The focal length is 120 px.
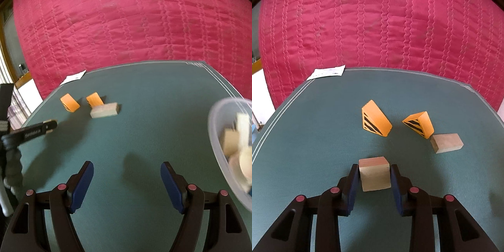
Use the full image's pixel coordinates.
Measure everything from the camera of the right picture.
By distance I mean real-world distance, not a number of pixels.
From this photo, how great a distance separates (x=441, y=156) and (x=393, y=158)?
0.260 ft

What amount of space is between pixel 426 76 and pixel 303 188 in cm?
53.6

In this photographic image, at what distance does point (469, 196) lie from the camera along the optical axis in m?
0.112

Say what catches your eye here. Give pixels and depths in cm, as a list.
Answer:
- pale wooden cube (375, 175): 11.1 cm
- flat wooden block (446, 143): 16.9 cm
- white paper (327, 72): 41.7 cm
- red quilted bed (375, 34): 40.5 cm
- green table (297, 135): 18.6 cm

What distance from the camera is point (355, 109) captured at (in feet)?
0.807

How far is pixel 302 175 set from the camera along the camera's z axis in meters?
0.132

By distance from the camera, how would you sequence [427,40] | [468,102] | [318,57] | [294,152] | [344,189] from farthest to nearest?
[318,57], [427,40], [468,102], [294,152], [344,189]

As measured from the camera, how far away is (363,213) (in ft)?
0.350

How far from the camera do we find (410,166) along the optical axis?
6.06 inches

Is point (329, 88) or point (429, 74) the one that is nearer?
point (329, 88)

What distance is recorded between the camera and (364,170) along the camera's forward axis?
0.110 metres

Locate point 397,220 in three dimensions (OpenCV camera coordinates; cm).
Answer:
(2.2, 10.4, 10.1)

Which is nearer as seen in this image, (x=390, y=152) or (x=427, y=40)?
(x=390, y=152)

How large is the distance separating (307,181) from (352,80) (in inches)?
12.65

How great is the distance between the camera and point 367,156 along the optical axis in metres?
0.163

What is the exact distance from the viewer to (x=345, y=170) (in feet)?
0.478

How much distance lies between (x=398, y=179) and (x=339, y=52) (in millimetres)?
553

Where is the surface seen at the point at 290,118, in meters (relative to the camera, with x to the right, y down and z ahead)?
(-0.201, -0.022, 0.222)
